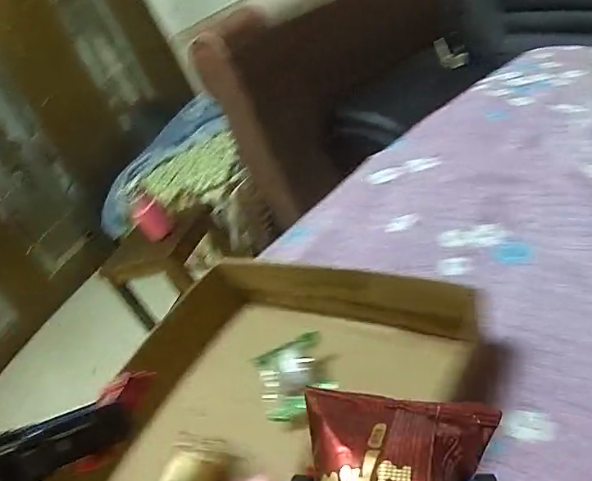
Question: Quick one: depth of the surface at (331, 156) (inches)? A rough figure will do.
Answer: roughly 60 in

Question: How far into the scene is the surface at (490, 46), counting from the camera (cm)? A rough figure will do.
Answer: roughly 143 cm

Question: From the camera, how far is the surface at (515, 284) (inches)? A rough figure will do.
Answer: roughly 11 in

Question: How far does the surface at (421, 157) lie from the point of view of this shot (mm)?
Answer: roughly 455 mm

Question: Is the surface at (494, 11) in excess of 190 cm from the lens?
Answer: no

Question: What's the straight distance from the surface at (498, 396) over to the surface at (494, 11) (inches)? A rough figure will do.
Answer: roughly 60 in

